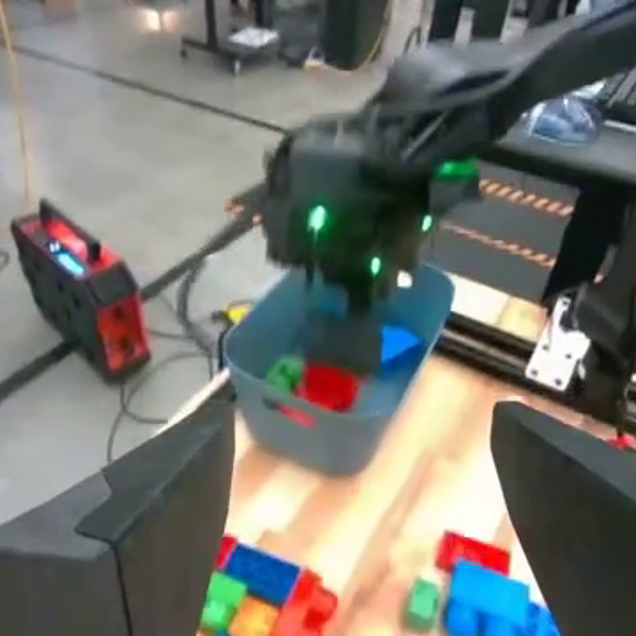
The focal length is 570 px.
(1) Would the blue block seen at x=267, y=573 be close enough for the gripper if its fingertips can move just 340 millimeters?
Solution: No
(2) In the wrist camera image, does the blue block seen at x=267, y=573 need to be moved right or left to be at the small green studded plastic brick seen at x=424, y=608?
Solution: Right
